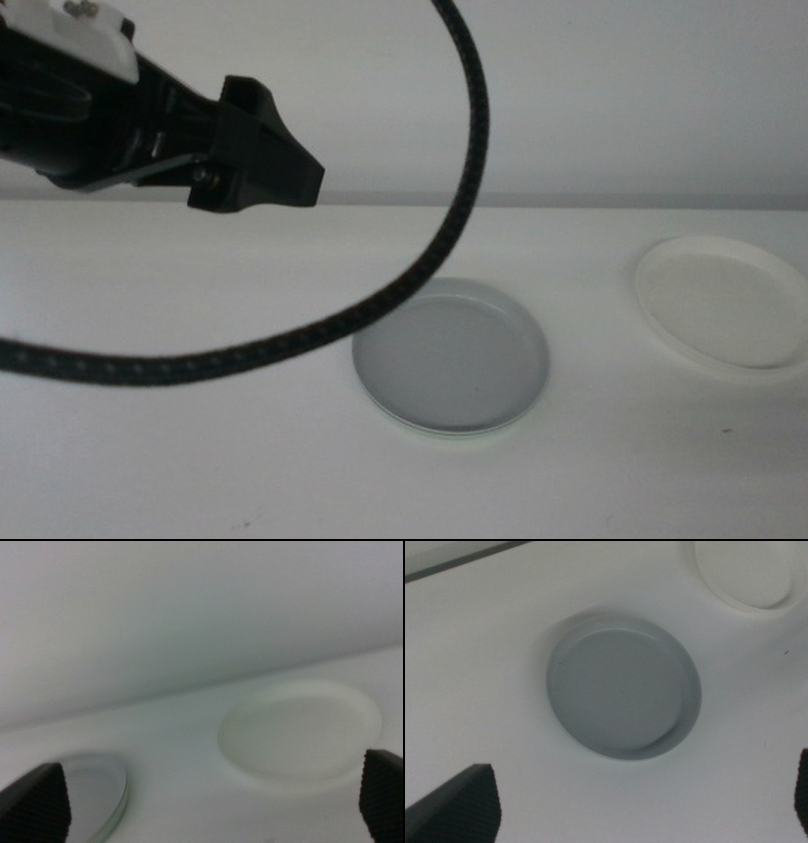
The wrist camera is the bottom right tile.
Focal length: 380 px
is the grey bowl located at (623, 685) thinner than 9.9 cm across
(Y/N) N
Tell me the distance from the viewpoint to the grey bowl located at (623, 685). Looks like 45.3 cm.
